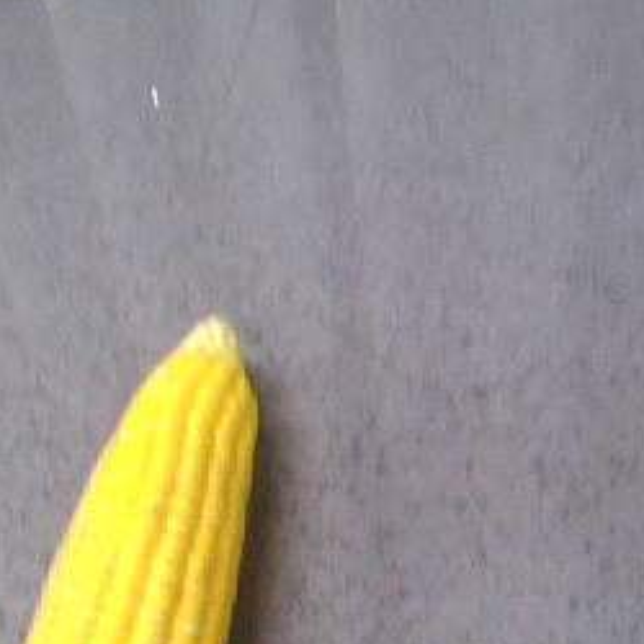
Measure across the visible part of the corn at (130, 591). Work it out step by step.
Physical span ≈ 4.7 cm
Endpoints: (49, 570), (228, 618)
Span in pixels = √((228 - 49)² + (618 - 570)²) = 185 px
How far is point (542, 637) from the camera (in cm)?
34.4
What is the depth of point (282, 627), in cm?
35.7
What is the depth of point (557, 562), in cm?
36.3
